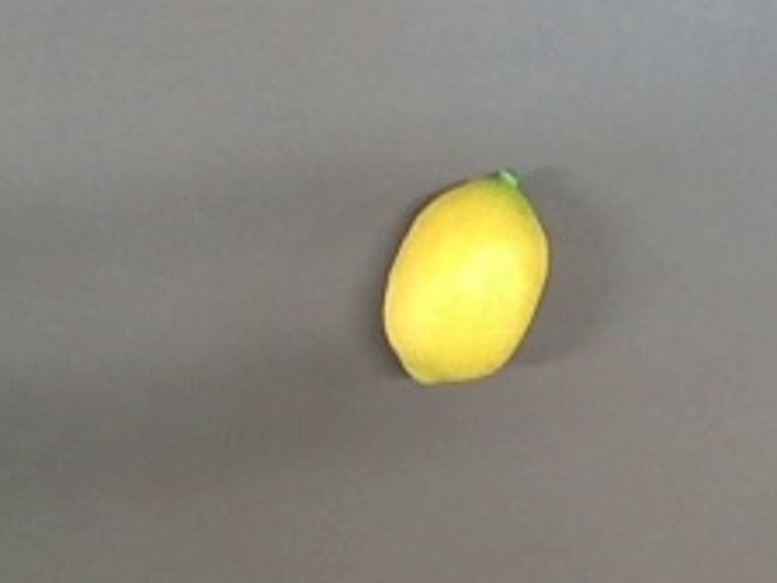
1. Determine the physical width of the lemon at 463,286. Use millimetres.
around 58 mm
2. In the real world, how long is the lemon at 463,286 in millimetres?
around 90 mm
